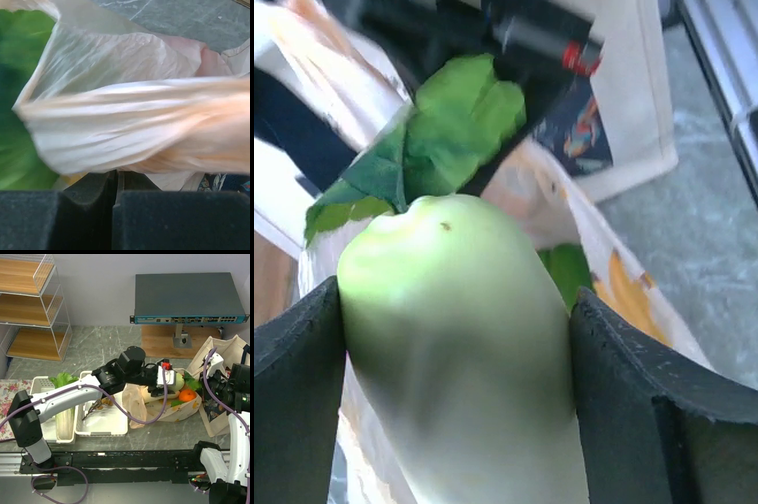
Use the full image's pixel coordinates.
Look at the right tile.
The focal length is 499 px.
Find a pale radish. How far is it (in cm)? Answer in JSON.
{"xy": [461, 303], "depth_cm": 11.9}
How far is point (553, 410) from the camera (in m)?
0.13
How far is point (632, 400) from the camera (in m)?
0.08
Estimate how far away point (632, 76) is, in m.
0.36
